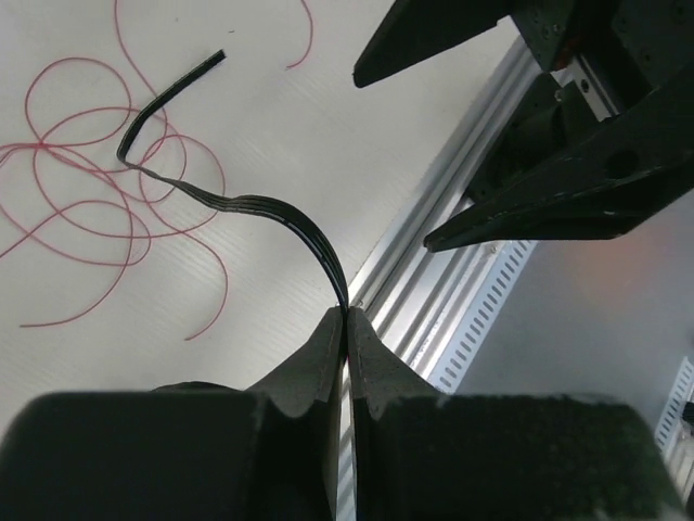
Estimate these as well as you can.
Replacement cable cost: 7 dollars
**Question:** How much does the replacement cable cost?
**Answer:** The replacement cable costs 7 dollars.

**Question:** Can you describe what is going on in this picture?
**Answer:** A dark gripper at the bottom of the view is pinching a black ribbon-like cable over a pale work surface, where a thin red wire or string lies in loose tangles. Another dark gripper with two pointed fingers reaches in from the upper right. Metal rails and slotted strips run along the edge of the surface, with a grey area beyond.

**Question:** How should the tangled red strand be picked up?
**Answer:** Gently, without pulling the loops tight.

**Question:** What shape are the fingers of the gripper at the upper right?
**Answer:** They are long wedges that taper towards their tips.

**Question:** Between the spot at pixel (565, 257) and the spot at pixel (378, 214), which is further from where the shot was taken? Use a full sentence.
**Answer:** Of the spot at pixel (378, 214) and the spot at pixel (565, 257), the one with the larger depth is the spot at pixel (565, 257).

